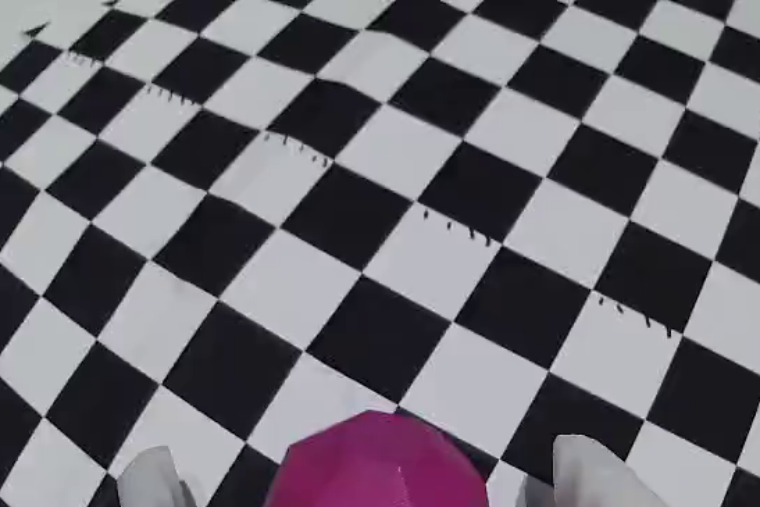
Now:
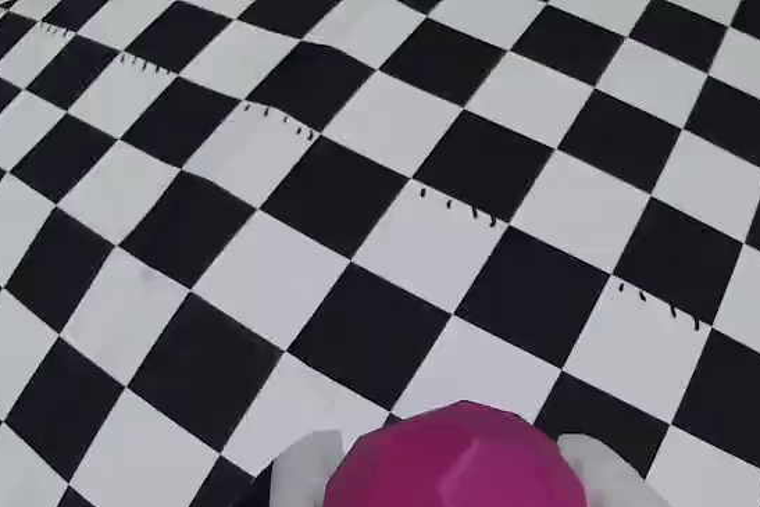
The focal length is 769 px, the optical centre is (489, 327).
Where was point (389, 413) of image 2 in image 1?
[397, 405]
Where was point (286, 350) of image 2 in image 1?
[305, 351]
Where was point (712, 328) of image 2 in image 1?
[682, 336]
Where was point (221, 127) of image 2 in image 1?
[243, 154]
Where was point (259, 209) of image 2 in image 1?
[279, 227]
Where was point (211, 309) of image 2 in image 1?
[238, 315]
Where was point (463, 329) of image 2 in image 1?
[462, 335]
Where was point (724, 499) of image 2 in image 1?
[693, 486]
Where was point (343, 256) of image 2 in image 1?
[355, 269]
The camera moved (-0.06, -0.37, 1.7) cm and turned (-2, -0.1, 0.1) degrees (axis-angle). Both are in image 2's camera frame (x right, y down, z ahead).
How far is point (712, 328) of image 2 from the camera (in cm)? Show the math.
Same point in image 1: (682, 336)
Lens distortion: too large to triangulate
Estimated depth ~ 12.8 cm
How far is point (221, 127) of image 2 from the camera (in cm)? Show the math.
Same point in image 1: (243, 154)
Lens distortion: too large to triangulate
Estimated depth ~ 13.8 cm
